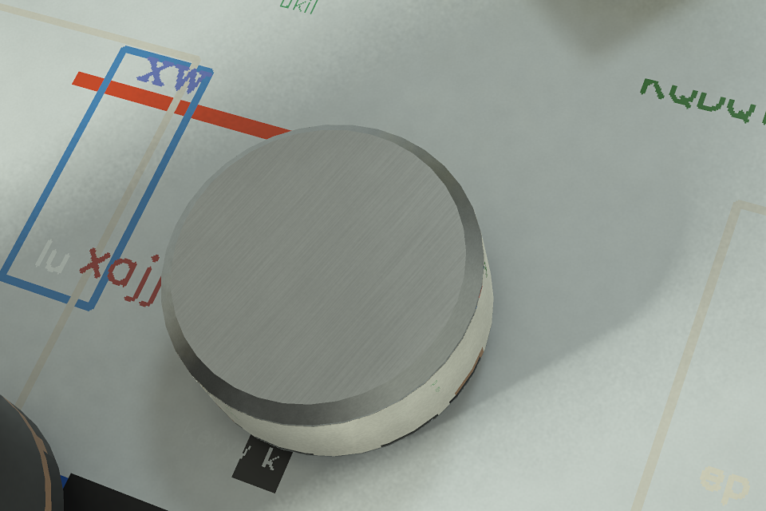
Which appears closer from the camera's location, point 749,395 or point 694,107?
point 749,395

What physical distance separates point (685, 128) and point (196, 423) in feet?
0.524

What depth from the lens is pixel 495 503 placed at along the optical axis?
339 millimetres

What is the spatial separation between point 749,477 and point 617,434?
34 millimetres

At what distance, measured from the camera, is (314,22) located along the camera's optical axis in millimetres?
413

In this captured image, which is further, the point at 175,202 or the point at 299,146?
the point at 175,202

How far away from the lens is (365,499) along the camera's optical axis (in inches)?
13.61

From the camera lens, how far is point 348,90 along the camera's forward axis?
0.400 meters

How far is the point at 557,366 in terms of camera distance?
35.2 centimetres

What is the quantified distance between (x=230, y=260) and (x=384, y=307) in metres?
0.043

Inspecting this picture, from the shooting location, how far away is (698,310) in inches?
13.86

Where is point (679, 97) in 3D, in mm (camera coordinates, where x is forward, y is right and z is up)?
(380, 85, 45)

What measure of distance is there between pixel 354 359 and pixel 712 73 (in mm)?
140

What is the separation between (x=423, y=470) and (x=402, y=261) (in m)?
0.056

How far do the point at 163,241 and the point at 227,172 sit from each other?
0.046 meters

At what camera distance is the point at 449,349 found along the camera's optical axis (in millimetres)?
325

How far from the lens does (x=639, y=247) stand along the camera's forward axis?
1.190ft

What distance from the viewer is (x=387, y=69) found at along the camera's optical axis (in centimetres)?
40.1

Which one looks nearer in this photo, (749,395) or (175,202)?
(749,395)

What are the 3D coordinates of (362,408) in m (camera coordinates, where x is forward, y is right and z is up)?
(0.322, -0.005, -0.037)

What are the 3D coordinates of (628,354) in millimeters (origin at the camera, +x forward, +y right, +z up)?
(350, 65, -26)
